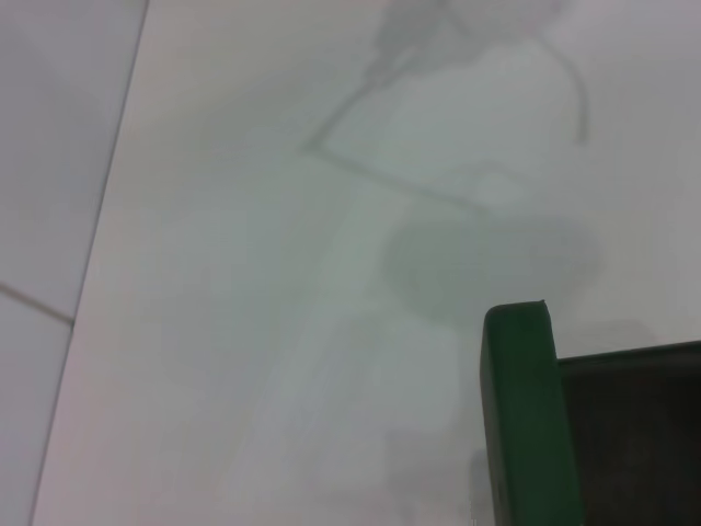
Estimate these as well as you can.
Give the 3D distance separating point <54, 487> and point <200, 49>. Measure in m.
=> 0.343 metres
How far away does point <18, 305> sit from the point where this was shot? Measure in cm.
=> It's roughly 40.8 centimetres from the lens.
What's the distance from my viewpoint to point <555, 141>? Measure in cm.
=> Looks like 36.0 centimetres.
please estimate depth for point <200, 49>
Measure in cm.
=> Close to 54.3 centimetres.
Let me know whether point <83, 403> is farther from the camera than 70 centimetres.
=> No.
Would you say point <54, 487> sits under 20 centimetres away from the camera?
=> No.
